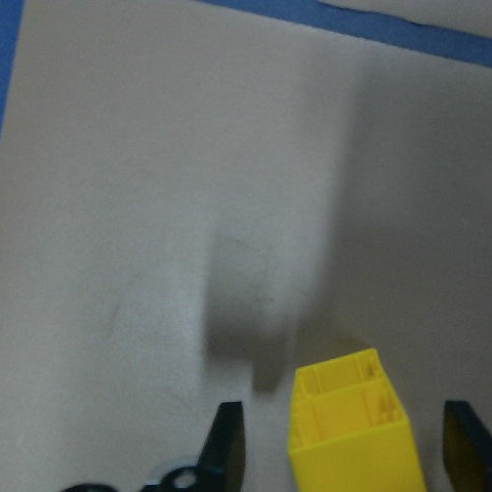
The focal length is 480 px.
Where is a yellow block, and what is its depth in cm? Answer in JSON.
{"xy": [354, 424], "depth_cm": 12.8}
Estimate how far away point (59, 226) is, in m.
0.179
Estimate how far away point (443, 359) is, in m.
0.181
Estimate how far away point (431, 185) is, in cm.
17.6
